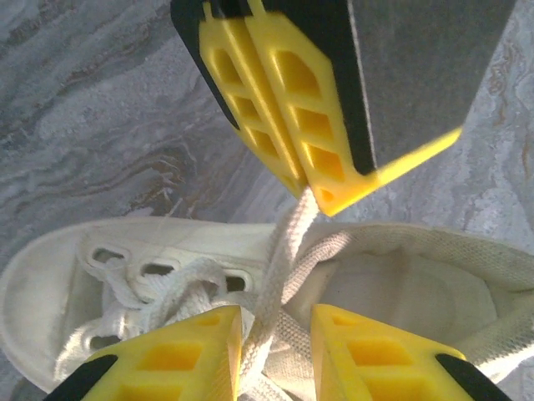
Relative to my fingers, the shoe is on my left.
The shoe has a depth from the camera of 15 cm.
